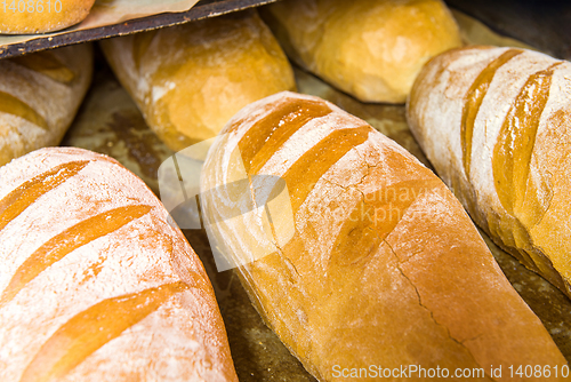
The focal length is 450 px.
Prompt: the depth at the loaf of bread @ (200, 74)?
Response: 13.2 in

